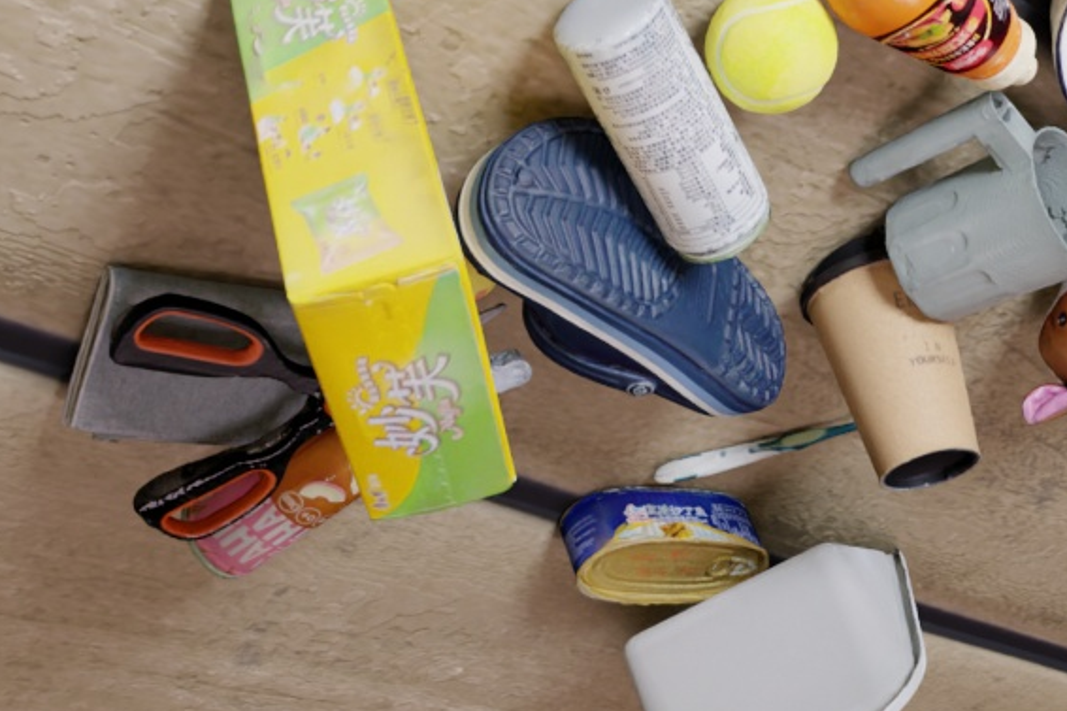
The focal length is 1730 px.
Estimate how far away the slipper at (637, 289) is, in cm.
93.4
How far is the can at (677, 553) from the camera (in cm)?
118.6
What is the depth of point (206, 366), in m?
0.91
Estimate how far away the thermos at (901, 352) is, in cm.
103.2
